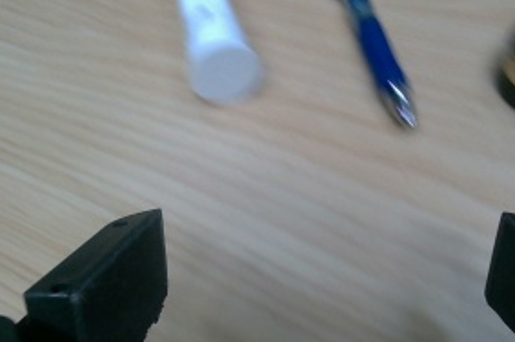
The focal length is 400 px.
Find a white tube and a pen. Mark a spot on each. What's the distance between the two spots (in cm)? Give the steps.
White tube: at (224, 62), depth ~ 14.5 cm
Pen: at (388, 73), depth ~ 15.1 cm
Gap in the image plane ~ 6.2 cm
Depth gap = 15.1 - 14.5 = 0.6 cm
Total distance = sqrt(gap in the image plane**2 + depth gap**2) = sqrt(6.2**2 + 0.6**2) = 6.2 cm
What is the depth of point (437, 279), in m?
0.120
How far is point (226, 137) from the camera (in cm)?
14.9
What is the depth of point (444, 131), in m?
0.148
